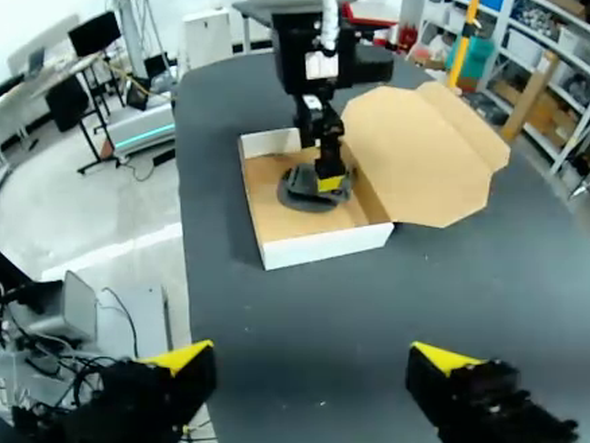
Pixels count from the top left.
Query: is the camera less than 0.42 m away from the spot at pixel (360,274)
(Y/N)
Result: Y
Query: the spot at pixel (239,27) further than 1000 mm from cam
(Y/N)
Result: Y
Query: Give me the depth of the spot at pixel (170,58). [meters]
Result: 2.584 m
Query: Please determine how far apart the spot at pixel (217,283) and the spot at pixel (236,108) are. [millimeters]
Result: 376 mm
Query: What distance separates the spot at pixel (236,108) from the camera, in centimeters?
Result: 52.7 cm
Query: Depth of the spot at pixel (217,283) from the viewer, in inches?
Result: 11.6 in
